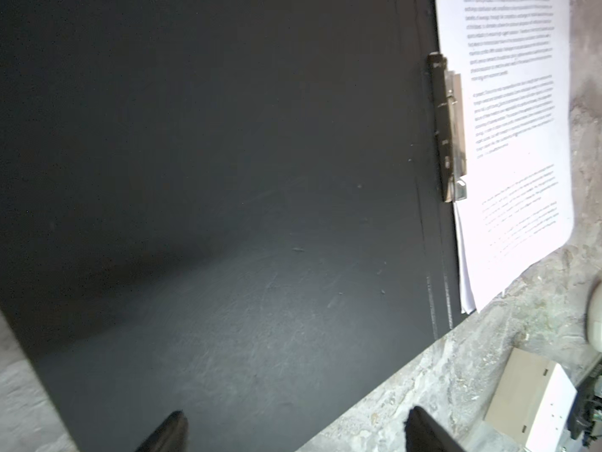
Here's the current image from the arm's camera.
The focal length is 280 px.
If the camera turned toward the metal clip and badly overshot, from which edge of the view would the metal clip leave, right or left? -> Left.
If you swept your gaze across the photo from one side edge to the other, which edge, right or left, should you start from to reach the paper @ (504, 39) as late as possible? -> Left.
